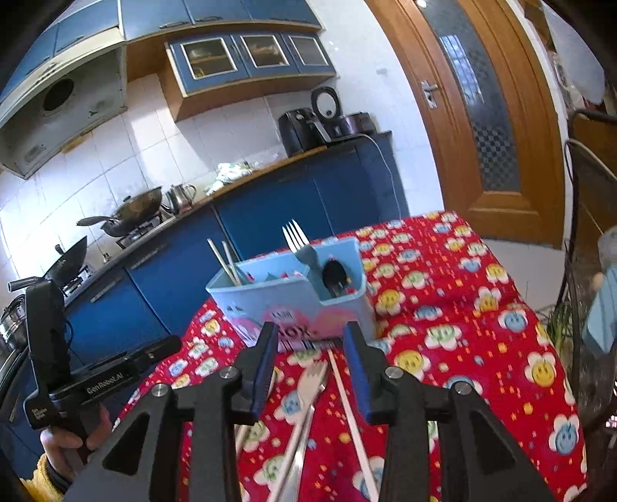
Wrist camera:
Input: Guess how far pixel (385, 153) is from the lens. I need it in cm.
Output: Pixel (385, 153) sits about 133.8 cm away.
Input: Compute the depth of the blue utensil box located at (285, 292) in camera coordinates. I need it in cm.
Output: Estimated at 23.8 cm.
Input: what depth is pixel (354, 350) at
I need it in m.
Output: 0.098 m from the camera.
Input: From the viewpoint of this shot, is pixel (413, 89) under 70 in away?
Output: yes
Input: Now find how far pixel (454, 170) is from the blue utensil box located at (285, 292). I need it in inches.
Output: Best guess: 55.4 in.
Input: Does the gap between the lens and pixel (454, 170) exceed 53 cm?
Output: yes
